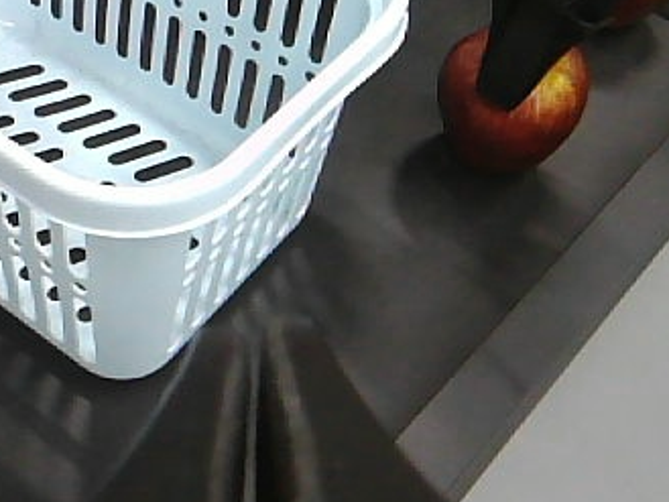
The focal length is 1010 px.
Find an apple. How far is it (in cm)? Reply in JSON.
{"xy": [493, 141], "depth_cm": 51.8}
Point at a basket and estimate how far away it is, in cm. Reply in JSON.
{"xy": [68, 41], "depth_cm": 57.3}
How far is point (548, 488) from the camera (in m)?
0.988
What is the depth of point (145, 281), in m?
0.368
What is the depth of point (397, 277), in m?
0.500
